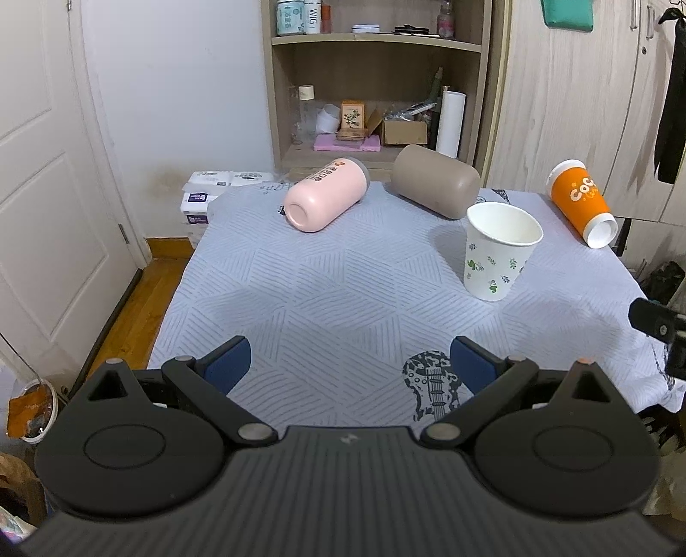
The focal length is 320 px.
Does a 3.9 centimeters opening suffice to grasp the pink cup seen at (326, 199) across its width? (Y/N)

N

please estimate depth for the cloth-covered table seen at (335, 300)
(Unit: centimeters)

Around 30.1 centimeters

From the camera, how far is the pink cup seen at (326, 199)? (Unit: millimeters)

Around 359 millimeters

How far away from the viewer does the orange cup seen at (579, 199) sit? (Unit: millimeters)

Around 378 millimeters

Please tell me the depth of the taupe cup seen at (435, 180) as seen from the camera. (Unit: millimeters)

Around 383 millimeters

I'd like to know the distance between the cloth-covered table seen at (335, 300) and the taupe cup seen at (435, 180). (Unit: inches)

Around 8.0 inches

